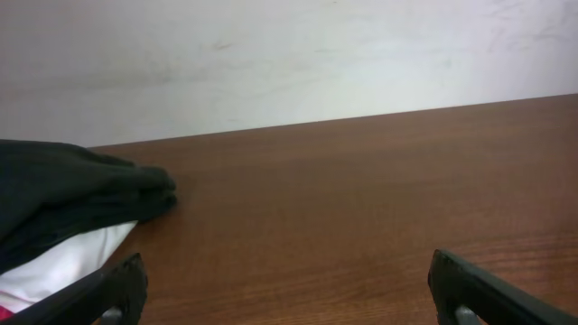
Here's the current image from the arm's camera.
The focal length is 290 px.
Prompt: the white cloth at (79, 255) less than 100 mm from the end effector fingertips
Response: no

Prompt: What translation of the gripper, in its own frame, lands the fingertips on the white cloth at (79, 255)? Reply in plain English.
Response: Using the gripper's own axes, the move from the fingertips to the white cloth at (79, 255) is 206 mm left, 135 mm down and 144 mm forward.

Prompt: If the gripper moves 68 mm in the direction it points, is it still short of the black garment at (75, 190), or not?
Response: yes

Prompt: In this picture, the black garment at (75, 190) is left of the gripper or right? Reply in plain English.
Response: The lateral correction needed for the black garment at (75, 190) is to the left.

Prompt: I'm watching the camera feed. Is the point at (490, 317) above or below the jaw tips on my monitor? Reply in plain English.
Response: In the 2D image, the point at (490, 317) is below the jaw tips.

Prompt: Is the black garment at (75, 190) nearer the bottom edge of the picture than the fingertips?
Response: No.

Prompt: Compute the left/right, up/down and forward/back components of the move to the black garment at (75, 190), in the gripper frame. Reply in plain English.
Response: In the tool frame, the offset from the fingertips to the black garment at (75, 190) is 206 mm left, 75 mm down and 168 mm forward.

